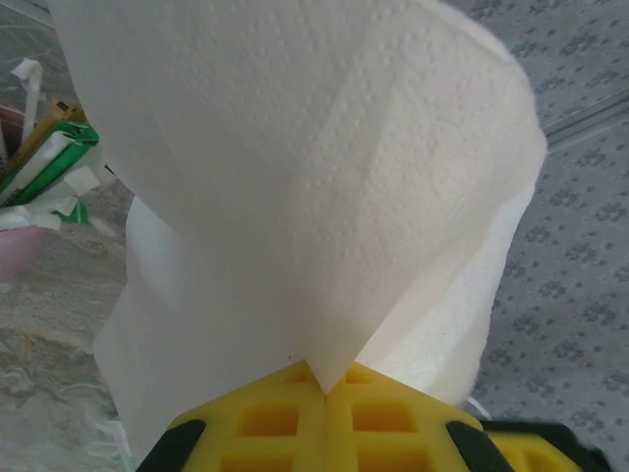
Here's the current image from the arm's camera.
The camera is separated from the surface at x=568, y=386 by 69.2 centimetres.
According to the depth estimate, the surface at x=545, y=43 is 59.2 centimetres from the camera.
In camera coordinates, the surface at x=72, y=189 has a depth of 25.6 centimetres.
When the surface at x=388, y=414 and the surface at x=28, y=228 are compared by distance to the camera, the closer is the surface at x=388, y=414.
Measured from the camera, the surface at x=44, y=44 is 48.2 centimetres away.
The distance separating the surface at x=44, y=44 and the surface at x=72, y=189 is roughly 35.8 centimetres.
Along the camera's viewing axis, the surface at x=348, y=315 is 7.9 centimetres out.
